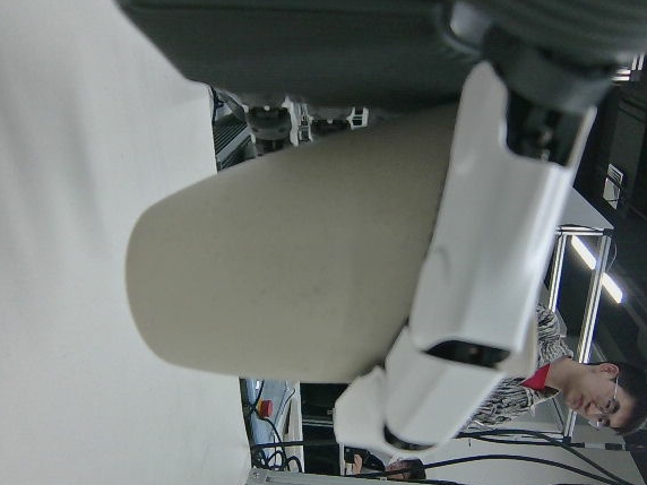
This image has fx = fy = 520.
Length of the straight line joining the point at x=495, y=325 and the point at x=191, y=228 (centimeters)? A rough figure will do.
about 8 cm
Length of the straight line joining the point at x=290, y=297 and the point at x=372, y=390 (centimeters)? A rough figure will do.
about 3 cm
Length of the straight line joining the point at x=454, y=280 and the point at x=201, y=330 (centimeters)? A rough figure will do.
about 7 cm
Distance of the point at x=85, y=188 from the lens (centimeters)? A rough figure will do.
about 32 cm
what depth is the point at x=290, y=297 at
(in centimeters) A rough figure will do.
about 12 cm
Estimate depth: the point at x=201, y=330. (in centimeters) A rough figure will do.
about 13 cm
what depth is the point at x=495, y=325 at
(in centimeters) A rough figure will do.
about 9 cm
